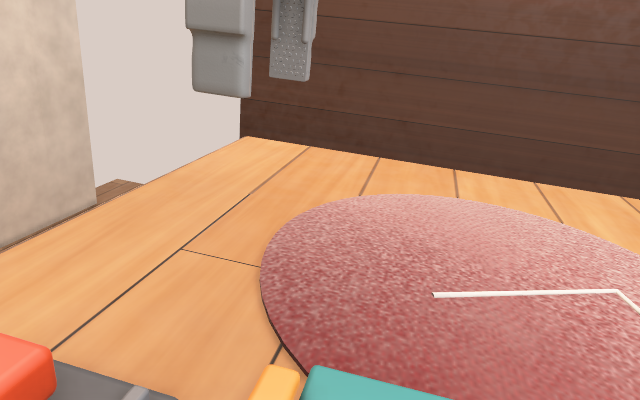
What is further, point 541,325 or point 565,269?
point 565,269

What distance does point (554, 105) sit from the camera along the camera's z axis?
120.7cm

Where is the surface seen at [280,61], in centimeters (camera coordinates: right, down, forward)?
(-2.8, -9.8, 29.9)

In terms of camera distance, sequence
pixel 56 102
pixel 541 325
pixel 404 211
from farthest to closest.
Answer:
1. pixel 56 102
2. pixel 404 211
3. pixel 541 325

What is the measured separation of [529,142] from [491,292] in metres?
1.079

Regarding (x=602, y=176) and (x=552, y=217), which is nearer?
(x=552, y=217)

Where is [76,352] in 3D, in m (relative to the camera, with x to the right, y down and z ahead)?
(-0.139, 0.087, 0.240)

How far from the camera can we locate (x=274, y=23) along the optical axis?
0.289 m

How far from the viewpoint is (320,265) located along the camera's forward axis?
0.344m

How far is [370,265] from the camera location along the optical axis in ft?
1.156

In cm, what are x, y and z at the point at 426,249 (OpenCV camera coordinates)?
(9.8, 4.6, 39.0)

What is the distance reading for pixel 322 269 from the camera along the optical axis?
1.112 ft

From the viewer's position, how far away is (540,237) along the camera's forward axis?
1.447ft

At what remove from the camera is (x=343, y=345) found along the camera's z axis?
259 millimetres

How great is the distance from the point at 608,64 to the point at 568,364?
1.176 metres

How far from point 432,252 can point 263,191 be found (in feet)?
0.706

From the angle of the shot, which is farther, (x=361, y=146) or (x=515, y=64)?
(x=361, y=146)

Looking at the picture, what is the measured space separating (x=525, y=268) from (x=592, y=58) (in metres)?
1.051

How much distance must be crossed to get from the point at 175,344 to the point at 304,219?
0.197 m

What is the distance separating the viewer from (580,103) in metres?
1.189

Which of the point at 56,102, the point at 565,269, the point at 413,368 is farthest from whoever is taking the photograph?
the point at 56,102

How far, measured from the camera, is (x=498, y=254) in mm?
395

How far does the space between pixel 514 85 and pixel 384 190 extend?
2.888 feet
